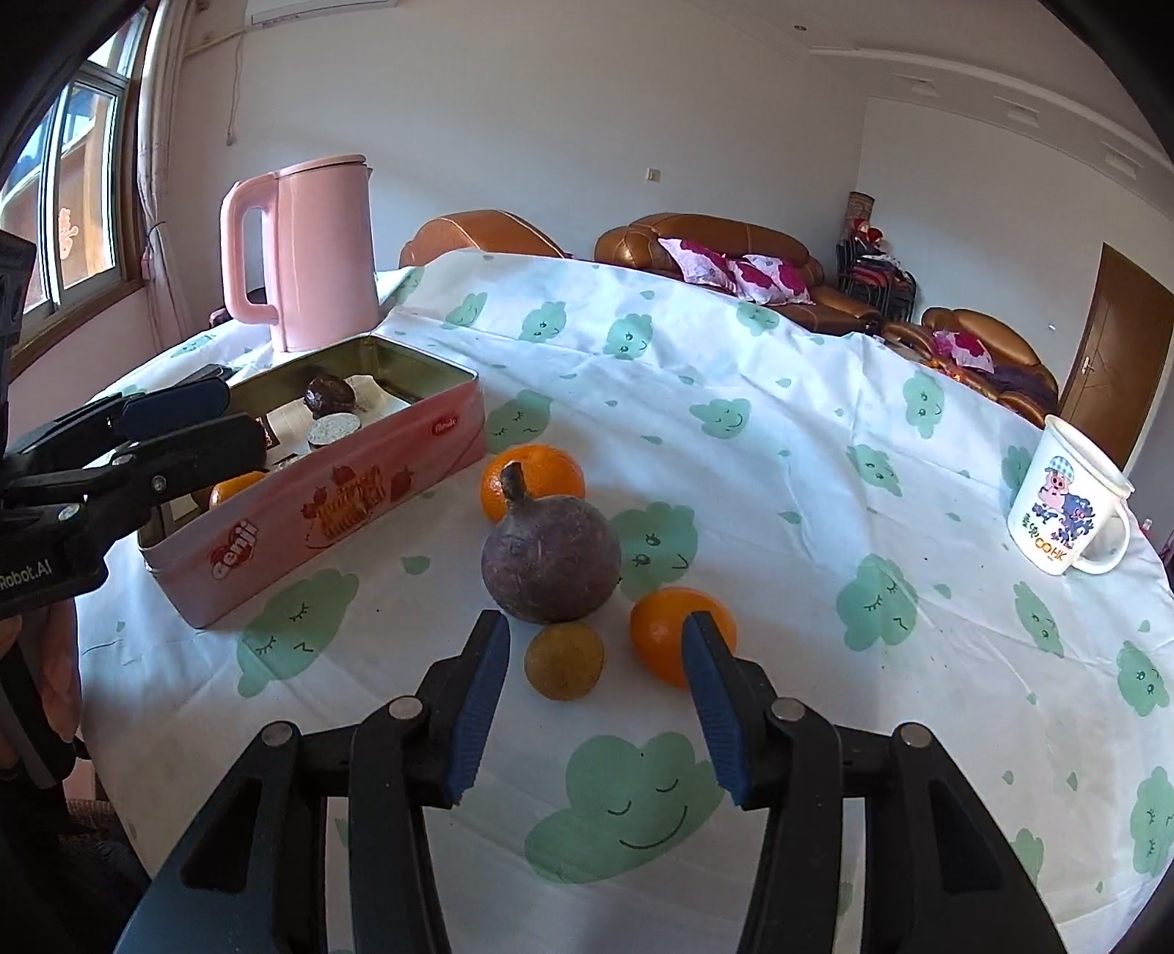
Could you tell me the width of the small yellow-brown fruit at (563, 661)? A rough figure will do.
approximately 3 cm

Looking at this photo, what's the depth of the pink tin box at (345, 507)? A rough figure will do.
approximately 19 cm

Calculate the distance from the pink tin box at (345, 507) to the pink kettle at (316, 250). A rough figure will do.
approximately 35 cm

What's farther from the viewpoint: the pink kettle at (316, 250) or the small yellow-brown fruit at (563, 661)?
the pink kettle

how far the small yellow-brown fruit at (563, 661) from the stem at (515, 482)
A rough figure will do.
approximately 6 cm

